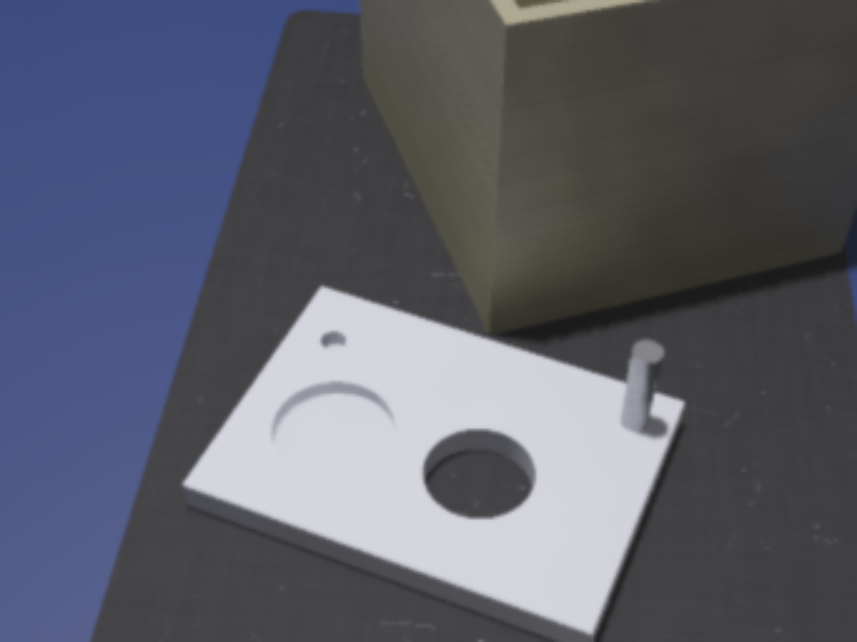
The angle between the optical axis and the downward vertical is 44°.
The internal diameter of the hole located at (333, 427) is 1.7in.
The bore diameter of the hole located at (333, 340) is 0.4in.
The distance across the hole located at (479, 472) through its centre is 1.5in.
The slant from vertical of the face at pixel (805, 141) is 0°.
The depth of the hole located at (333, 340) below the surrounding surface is 0.3in.
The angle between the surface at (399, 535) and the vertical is 90°.
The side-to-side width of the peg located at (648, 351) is 0.4in.
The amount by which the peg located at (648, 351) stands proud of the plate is 1.4in.
